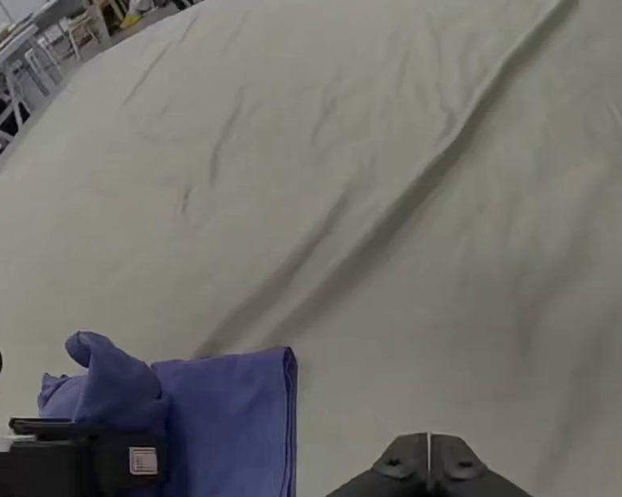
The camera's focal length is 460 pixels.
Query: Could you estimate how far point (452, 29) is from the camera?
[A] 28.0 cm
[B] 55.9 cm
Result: B
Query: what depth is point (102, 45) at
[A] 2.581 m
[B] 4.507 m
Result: B
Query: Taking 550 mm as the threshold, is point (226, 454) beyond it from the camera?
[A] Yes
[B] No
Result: B
